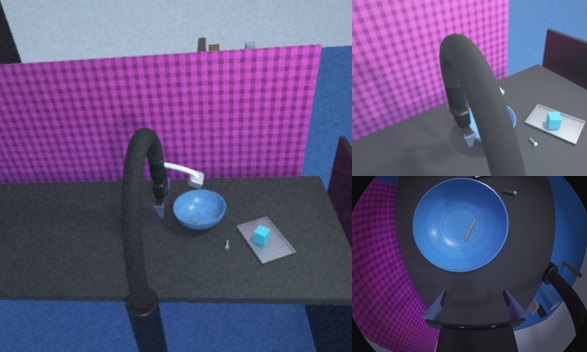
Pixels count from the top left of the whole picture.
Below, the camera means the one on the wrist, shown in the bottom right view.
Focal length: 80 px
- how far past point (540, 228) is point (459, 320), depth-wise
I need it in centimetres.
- Approximately 23.7 centimeters.
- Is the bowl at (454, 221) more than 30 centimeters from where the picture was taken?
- No.
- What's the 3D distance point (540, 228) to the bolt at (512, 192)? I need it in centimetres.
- Approximately 12.5 centimeters.
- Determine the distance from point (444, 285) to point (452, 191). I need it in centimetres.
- Approximately 27.3 centimeters.
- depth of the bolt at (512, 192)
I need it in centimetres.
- Approximately 11.5 centimeters.
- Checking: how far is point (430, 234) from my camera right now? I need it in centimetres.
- Approximately 16.1 centimeters.
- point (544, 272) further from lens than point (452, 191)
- Yes.
